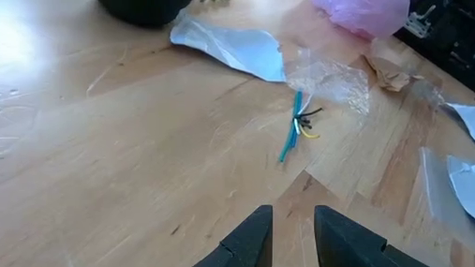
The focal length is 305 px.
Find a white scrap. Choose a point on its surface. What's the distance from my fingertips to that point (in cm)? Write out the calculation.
Where the fingertips would meet: pixel (291, 221), depth ≈ 11.0 cm
White scrap: pixel (243, 48), depth ≈ 29.5 cm
Forward = object depth - fingertip depth = 29.5 - 11.0 = 18.5 cm
Right of the fingertips ≈ -3.0 cm
Down from the fingertips ≈ -13.5 cm
Distance = √(forward² + right² + down²) = √(18.5² + (-3.0)² + (-13.5)²) = 23.1 cm
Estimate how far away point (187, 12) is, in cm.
31.6
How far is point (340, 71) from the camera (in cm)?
37.0
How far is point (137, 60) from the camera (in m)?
0.237
